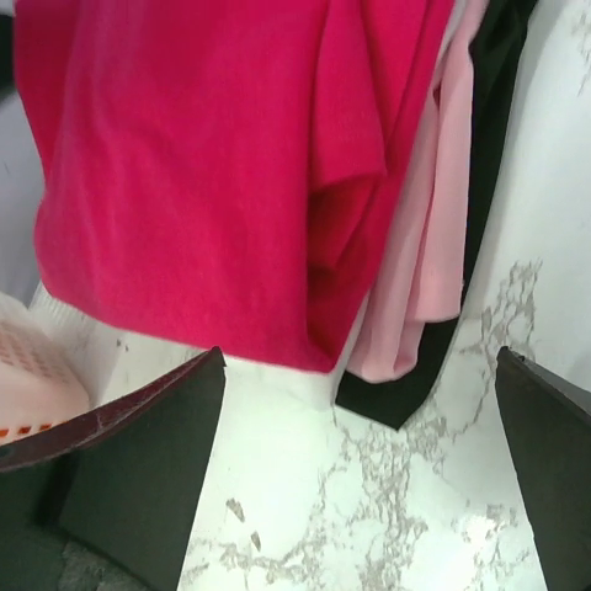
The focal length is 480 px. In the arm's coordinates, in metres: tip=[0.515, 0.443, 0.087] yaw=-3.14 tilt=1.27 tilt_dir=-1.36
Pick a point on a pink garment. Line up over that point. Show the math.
Pink garment: pixel (418, 289)
Spot straight below the gripper: (447, 391)
Error right in the image: about 0.000 m
Error up in the image: about 0.038 m
Image right, in the arm's axes = (cos(yaw), sin(yaw)) = (cos(-3.14), sin(-3.14)) = (-1.000, -0.002)
Image up, in the arm's axes = (-sin(yaw), cos(yaw)) = (0.002, -1.000)
Move = error right * image right + error up * image up = 0.000 * (-1.000, -0.002) + 0.038 * (0.002, -1.000) = (0.000, -0.038) m
Target = tip + move = (0.515, 0.443) + (0.000, -0.038) = (0.515, 0.405) m
Distance to move = sqrt(0.000^2 + (-0.038)^2) = 0.038 m
Lined up before the move (within 0.02 m)? 0.038 >= 0.02, so no
